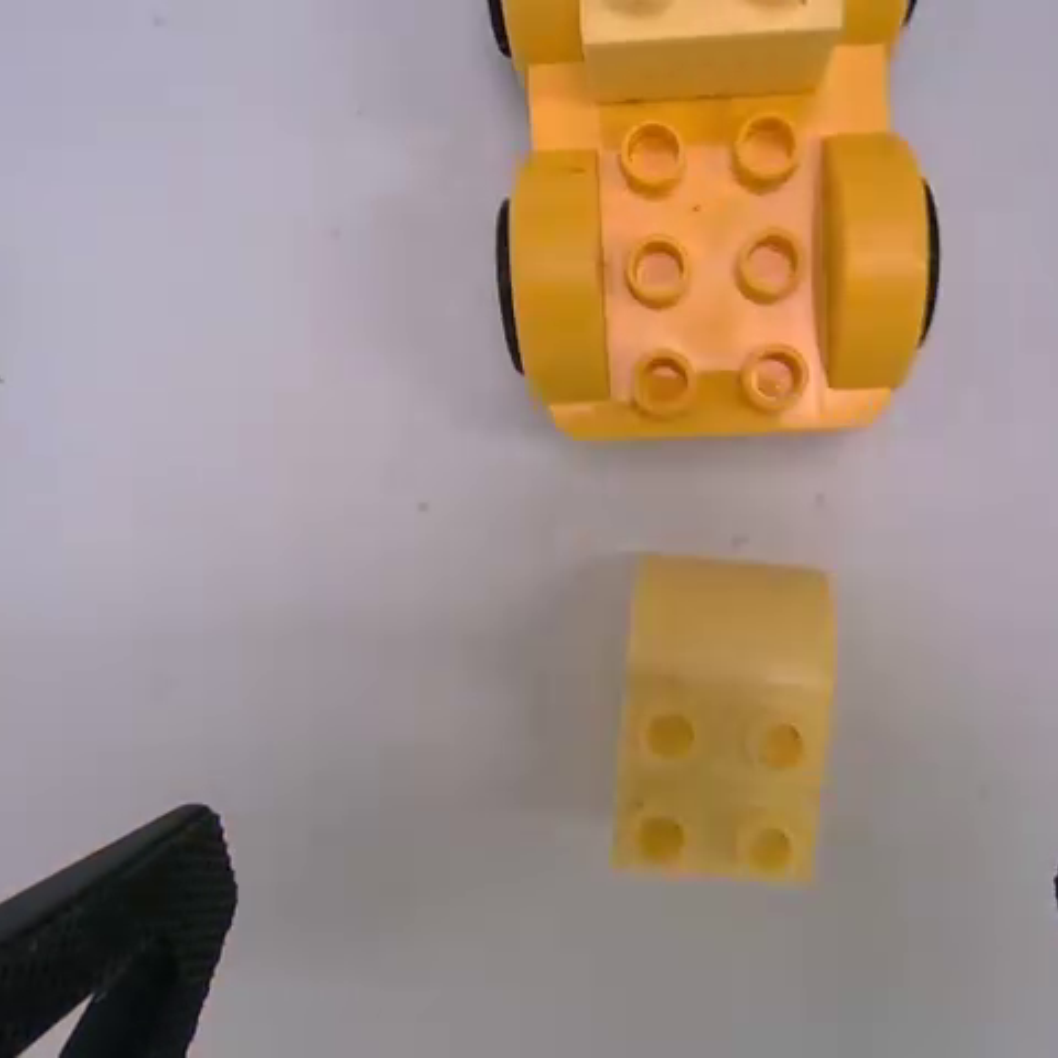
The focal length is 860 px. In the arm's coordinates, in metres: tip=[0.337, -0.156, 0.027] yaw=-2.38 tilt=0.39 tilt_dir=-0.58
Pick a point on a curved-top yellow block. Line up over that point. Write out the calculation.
Curved-top yellow block: pixel (724, 715)
Where the gripper would land: (672, 742)
Gap right in the image ≈ 0.008 m
Gap up in the image ≈ 0.004 m
Image right, in the arm's axes = (cos(yaw), sin(yaw)) = (cos(-2.38), sin(-2.38)) = (-0.724, -0.690)
Image up, in the arm's axes = (-sin(yaw), cos(yaw)) = (0.690, -0.724)
Move = gap right × image right + gap up × image up = 0.008 × (-0.724, -0.690) + 0.004 × (0.690, -0.724) = (-0.003, -0.008) m
Target = tip + move = (0.337, -0.156) + (-0.003, -0.008) = (0.334, -0.164) m
Distance to move = √((-0.003)² + (-0.008)²) = 0.009 m
Lined up to begin with (within 0.02 m)? 0.009 < 0.02, so yes
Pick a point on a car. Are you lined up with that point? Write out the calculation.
Car: pixel (715, 287)
Where the gripper would land: (672, 742)
Gap right in the image ≈ 0.006 m
Gap up in the image ≈ 0.067 m
Image right, in the arm's axes = (cos(yaw), sin(yaw)) = (cos(-2.38), sin(-2.38)) = (-0.724, -0.690)
Image up, in the arm's axes = (-sin(yaw), cos(yaw)) = (0.690, -0.724)
Move = gap right × image right + gap up × image up = 0.006 × (-0.724, -0.690) + 0.067 × (0.690, -0.724) = (0.042, -0.053) m
Target = tip + move = (0.337, -0.156) + (0.042, -0.053) = (0.379, -0.209) m
Distance to move = √(0.042² + (-0.053)²) = 0.068 m
Lined up (within 0.02 m)? 0.068 ≥ 0.02, so no
